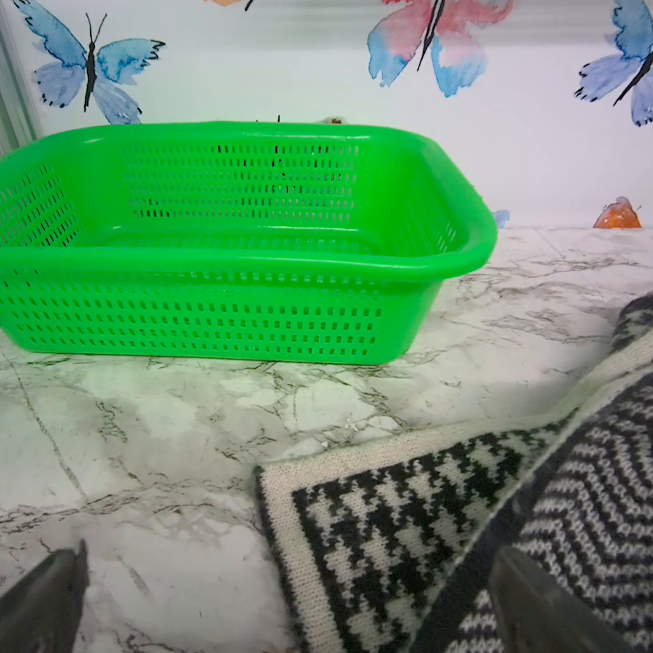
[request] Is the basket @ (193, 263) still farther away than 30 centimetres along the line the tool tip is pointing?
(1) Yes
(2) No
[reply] (2)
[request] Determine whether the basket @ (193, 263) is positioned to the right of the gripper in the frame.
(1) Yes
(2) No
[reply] (2)
